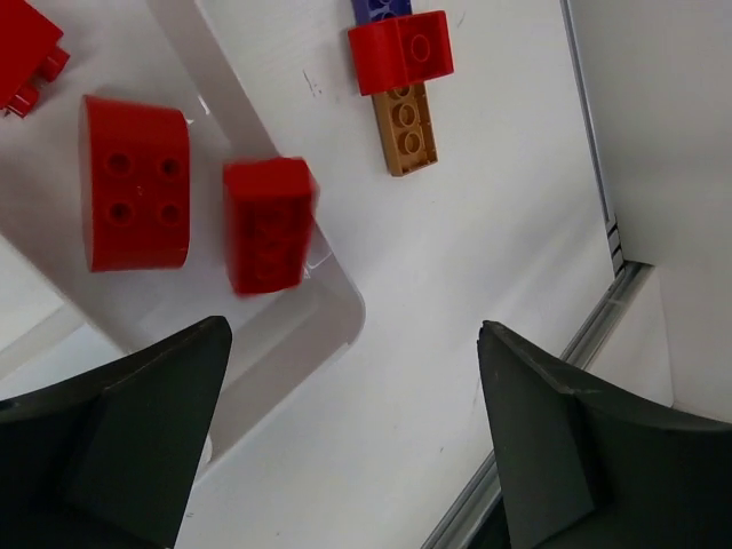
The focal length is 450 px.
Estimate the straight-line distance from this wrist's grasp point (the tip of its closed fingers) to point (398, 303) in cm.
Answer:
14.9

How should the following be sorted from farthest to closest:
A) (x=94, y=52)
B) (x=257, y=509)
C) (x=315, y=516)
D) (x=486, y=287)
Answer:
(x=486, y=287) > (x=315, y=516) > (x=257, y=509) > (x=94, y=52)

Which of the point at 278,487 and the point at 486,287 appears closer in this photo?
the point at 278,487

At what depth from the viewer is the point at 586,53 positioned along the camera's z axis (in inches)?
16.45

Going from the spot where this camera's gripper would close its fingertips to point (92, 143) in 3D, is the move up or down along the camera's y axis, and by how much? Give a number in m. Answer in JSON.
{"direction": "up", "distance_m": 0.061}

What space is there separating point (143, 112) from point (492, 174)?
0.798 ft

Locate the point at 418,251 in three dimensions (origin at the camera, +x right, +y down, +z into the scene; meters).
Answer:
(0.034, -0.018, 0.298)

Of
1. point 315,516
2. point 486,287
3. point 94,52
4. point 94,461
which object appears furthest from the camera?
point 486,287

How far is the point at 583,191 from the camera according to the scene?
0.415 m

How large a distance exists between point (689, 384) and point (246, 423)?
658mm

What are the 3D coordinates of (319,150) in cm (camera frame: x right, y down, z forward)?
(-2.5, -6.8, 23.9)

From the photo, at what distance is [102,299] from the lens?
0.186 metres

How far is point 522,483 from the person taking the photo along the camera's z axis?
103 mm

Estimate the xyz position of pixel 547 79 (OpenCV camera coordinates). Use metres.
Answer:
(0.142, -0.157, 0.350)

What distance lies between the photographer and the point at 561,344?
44.3cm

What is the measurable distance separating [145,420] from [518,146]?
1.068ft

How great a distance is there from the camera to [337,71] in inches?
9.33

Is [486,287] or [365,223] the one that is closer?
[365,223]

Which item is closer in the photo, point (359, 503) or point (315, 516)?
point (315, 516)

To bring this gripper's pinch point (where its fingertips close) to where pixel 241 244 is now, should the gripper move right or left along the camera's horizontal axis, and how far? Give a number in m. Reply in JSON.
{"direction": "left", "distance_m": 0.043}

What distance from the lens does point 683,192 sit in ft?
1.457

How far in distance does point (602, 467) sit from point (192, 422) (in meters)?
0.098

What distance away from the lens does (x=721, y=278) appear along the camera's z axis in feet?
1.566

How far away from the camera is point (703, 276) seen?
0.491 metres

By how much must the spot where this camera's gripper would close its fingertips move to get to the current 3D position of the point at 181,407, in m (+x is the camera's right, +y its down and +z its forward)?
(-0.041, 0.016, -0.036)

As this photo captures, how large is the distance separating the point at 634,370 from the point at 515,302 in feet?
0.909

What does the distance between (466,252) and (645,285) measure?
0.319 metres
